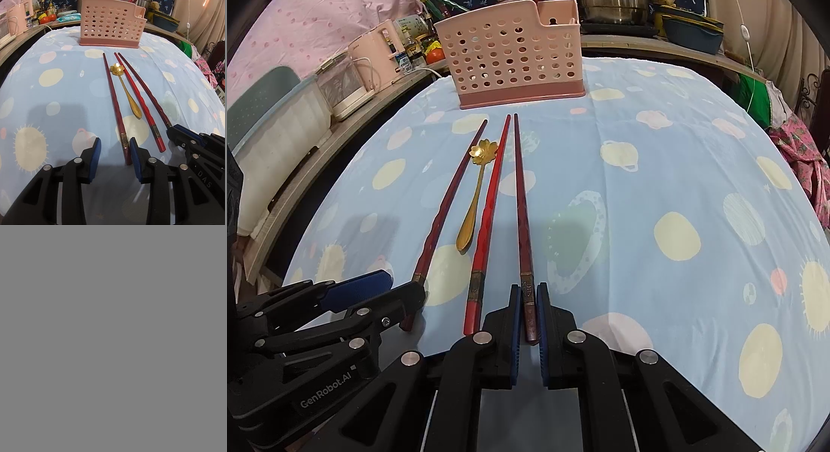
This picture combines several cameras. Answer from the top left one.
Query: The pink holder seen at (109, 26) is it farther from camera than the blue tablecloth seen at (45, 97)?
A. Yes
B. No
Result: A
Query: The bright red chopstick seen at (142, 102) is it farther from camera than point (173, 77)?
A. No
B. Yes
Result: A
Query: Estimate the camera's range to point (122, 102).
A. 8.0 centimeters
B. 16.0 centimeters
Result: B
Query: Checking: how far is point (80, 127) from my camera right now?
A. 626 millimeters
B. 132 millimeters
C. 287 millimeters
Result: B
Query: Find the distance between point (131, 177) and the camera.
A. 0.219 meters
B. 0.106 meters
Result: B
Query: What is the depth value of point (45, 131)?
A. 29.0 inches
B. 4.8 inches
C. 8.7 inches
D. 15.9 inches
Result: B
